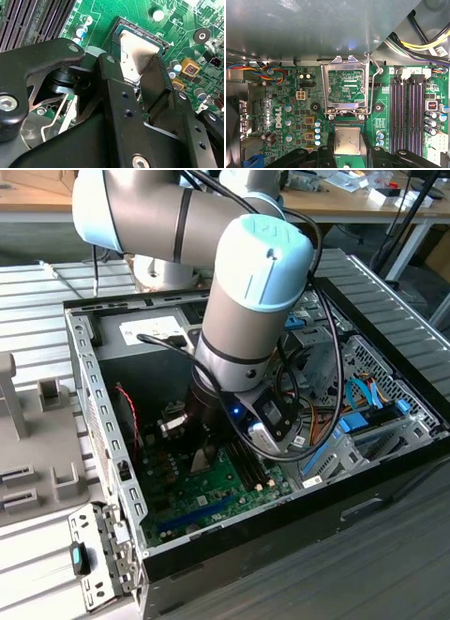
Check: the cpu at (136, 55) nearer than 10 cm to camera? Return a boolean.
=> false
When you look at this photo, can you tell me which of the two, pixel (101, 158) or pixel (46, 123), is positioned farther away from the camera that took it?
=> pixel (46, 123)
Give me the range from the camera to pixel (220, 80). Use cm.
=> 17.4 cm
From this vantage point, how far off is pixel (184, 119) in cm?
=> 9.9 cm
Estimate depth: pixel (121, 164). Use cm.
=> 6.3 cm
distance pixel (46, 123) and pixel (121, 164)
Use cm.
=> 15.9 cm
Of pixel (2, 39) and pixel (36, 124), which lies nearer to the camera?
=> pixel (2, 39)
Distance, pixel (184, 119) to the cpu at (136, 55) in cm?
=> 6.8 cm
